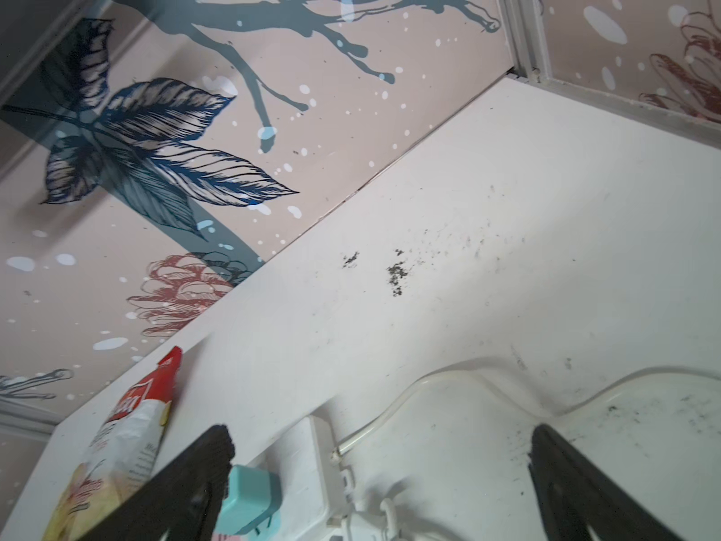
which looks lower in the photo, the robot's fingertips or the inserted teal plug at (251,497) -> the inserted teal plug at (251,497)
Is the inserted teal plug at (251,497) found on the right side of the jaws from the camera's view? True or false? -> false
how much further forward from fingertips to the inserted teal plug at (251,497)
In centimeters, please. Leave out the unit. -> 6.6
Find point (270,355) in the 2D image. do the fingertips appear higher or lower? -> lower
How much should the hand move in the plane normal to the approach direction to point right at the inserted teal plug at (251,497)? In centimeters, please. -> left 9.2; down 15.4
